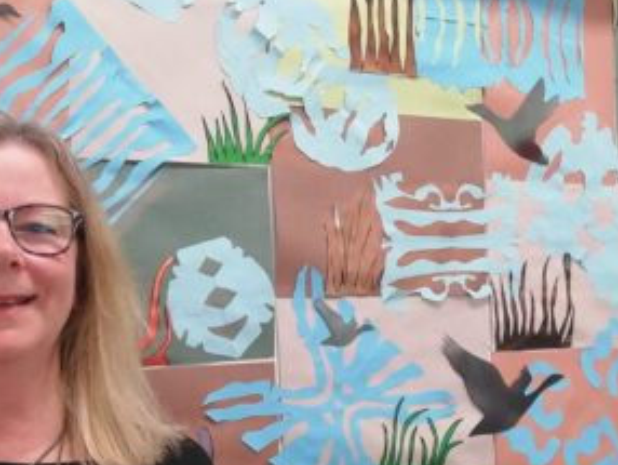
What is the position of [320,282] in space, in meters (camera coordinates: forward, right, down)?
(1.25, 0.01, 0.06)

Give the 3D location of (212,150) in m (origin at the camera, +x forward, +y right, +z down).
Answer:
(1.22, -0.10, -0.09)

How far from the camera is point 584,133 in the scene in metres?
1.41

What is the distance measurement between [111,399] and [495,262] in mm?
524

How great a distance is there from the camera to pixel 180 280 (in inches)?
46.7

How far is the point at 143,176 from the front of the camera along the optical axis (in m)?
1.19

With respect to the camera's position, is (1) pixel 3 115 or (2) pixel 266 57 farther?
(2) pixel 266 57

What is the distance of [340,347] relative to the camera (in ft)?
4.11

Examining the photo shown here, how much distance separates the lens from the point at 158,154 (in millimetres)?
1195

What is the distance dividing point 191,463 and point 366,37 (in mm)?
541

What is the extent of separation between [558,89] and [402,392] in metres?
0.44

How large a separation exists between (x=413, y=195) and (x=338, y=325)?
18 cm

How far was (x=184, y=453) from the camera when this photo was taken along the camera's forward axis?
1073 millimetres

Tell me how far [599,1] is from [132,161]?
0.66 meters

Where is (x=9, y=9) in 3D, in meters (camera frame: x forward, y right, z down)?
(1.15, -0.29, -0.21)

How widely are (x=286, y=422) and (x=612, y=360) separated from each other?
0.46m

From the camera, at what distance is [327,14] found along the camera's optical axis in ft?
4.23

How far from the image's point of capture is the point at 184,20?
122 cm

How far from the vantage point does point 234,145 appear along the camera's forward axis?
48.4 inches

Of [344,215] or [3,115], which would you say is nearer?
[3,115]

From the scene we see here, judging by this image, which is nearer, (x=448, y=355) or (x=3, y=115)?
(x=3, y=115)
